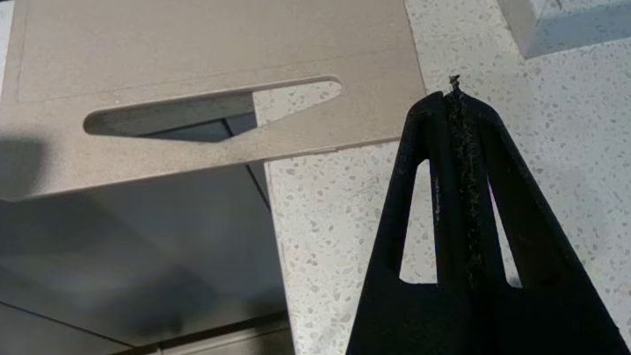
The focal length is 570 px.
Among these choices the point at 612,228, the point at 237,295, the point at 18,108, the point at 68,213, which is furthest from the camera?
the point at 237,295

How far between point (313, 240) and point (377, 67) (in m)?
0.116

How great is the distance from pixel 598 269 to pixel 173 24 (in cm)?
30.1

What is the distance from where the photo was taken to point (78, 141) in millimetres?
356

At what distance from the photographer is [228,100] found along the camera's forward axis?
361mm

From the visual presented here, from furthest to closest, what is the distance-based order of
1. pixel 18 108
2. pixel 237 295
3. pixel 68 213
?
pixel 237 295, pixel 68 213, pixel 18 108

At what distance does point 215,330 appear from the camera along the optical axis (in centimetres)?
115.6

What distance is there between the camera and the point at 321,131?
340 mm

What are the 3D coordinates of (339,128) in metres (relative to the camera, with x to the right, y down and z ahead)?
(0.015, -0.029, 0.340)

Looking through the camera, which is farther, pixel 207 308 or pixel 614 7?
pixel 207 308

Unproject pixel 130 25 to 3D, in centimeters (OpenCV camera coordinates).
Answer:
(-12.0, -10.1, 38.6)

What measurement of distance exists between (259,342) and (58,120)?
906 millimetres

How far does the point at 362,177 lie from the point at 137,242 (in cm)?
36.8

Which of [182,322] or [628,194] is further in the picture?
[182,322]

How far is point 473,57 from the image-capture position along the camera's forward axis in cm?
35.2

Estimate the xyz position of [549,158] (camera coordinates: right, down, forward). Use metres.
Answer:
(0.138, -0.011, 0.321)

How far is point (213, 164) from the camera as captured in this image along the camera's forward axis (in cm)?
33.9

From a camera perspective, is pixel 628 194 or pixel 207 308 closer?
pixel 628 194

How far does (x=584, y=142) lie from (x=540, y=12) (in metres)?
0.082

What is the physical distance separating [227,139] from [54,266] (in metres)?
0.369

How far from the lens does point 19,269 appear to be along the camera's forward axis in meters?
0.626

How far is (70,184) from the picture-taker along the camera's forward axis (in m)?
0.346

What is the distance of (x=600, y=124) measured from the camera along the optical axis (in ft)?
1.072
